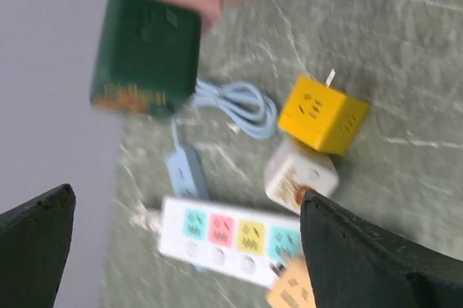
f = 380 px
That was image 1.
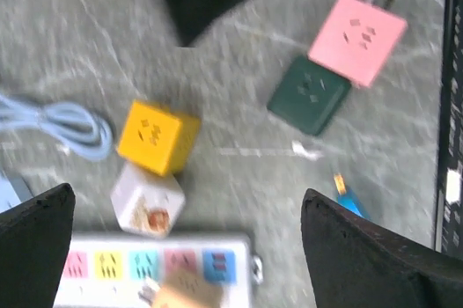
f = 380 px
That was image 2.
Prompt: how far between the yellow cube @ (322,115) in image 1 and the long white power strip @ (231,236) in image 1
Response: 17.6cm

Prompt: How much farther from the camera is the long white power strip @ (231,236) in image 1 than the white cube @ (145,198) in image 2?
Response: 7.2cm

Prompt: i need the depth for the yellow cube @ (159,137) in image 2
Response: 37.8cm

